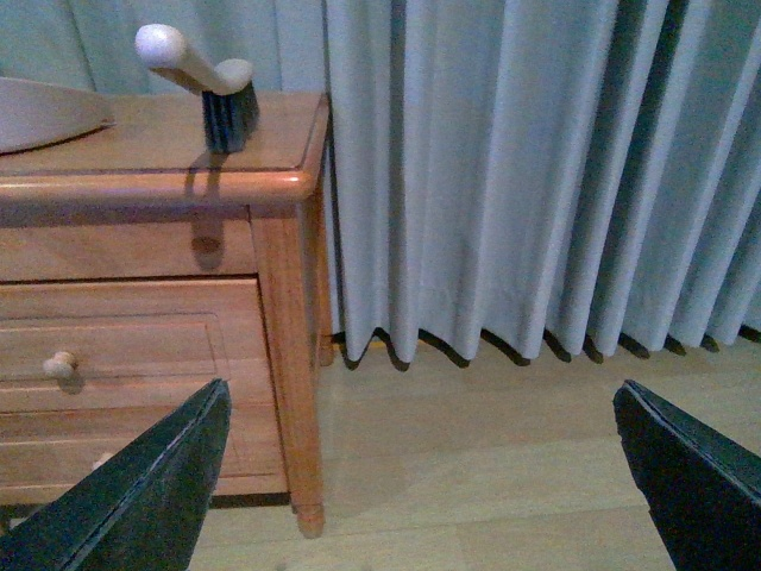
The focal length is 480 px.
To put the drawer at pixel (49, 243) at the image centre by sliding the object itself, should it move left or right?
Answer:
Right.
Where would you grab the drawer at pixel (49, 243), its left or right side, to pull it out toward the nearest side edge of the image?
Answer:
Left.
